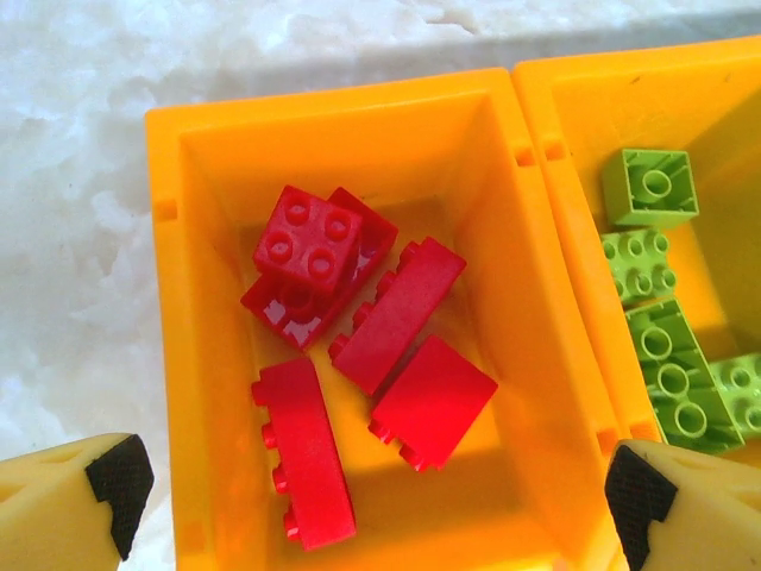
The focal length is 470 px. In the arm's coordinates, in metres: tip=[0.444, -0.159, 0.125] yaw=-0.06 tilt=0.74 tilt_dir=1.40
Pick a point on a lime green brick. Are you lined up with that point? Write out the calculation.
Lime green brick: pixel (635, 255)
Spot straight below the gripper: (350, 441)
Error right in the picture ≈ 0.120 m
Error up in the picture ≈ 0.077 m
Picture right, in the arm's axes = (cos(yaw), sin(yaw)) = (cos(-0.06), sin(-0.06)) = (0.998, -0.060)
Picture up, in the arm's axes = (-sin(yaw), cos(yaw)) = (0.060, 0.998)
Move = error right × picture right + error up × picture up = 0.120 × (0.998, -0.060) + 0.077 × (0.060, 0.998) = (0.124, 0.070) m
Goal = tip + move = (0.444, -0.159) + (0.124, 0.070) = (0.568, -0.089) m
Length of the move = √(0.124² + 0.070²) = 0.142 m
Lined up (within 0.02 m)? 0.142 ≥ 0.02, so no
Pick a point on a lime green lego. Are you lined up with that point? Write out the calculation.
Lime green lego: pixel (648, 184)
Spot straight below the gripper: (350, 441)
Error right in the picture ≈ 0.135 m
Error up in the picture ≈ 0.114 m
Picture right, in the arm's axes = (cos(yaw), sin(yaw)) = (cos(-0.06), sin(-0.06)) = (0.998, -0.060)
Picture up, in the arm's axes = (-sin(yaw), cos(yaw)) = (0.060, 0.998)
Move = error right × picture right + error up × picture up = 0.135 × (0.998, -0.060) + 0.114 × (0.060, 0.998) = (0.142, 0.106) m
Goal = tip + move = (0.444, -0.159) + (0.142, 0.106) = (0.586, -0.053) m
Length of the move = √(0.142² + 0.106²) = 0.177 m
Lined up (within 0.02 m)? 0.177 ≥ 0.02, so no
